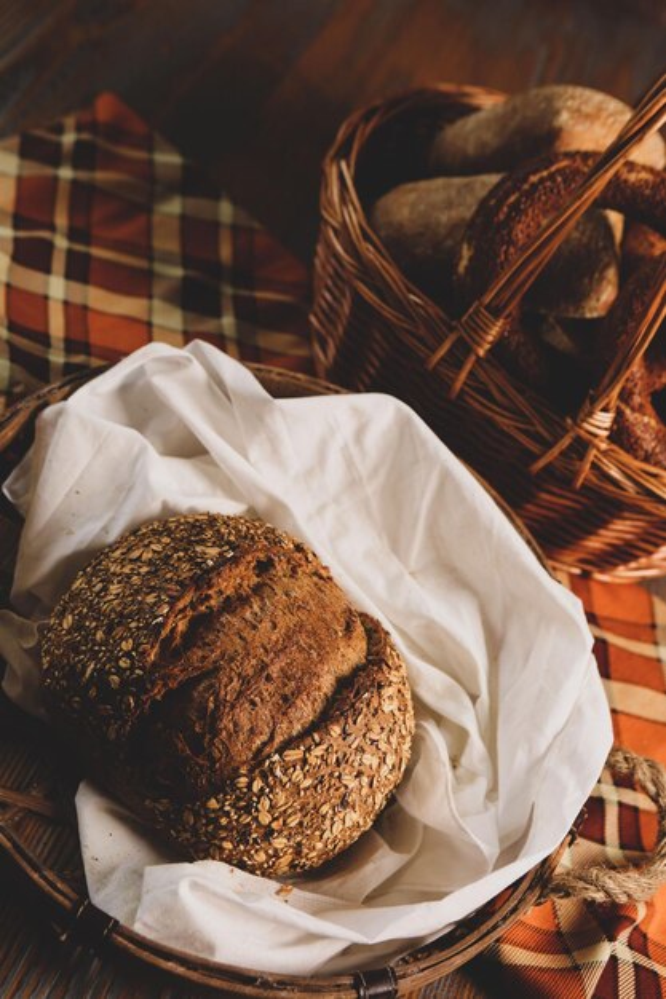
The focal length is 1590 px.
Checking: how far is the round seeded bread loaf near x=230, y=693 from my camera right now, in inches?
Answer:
32.4 inches from the camera.
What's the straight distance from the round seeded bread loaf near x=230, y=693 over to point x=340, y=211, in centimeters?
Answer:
roughly 36.9 centimeters
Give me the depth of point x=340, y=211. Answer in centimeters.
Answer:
The camera is 104.4 centimeters from point x=340, y=211.
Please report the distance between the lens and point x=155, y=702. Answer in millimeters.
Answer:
Maybe 827 millimeters.
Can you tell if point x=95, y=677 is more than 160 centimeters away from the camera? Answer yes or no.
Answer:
No.
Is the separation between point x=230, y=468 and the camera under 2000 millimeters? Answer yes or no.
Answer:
Yes.
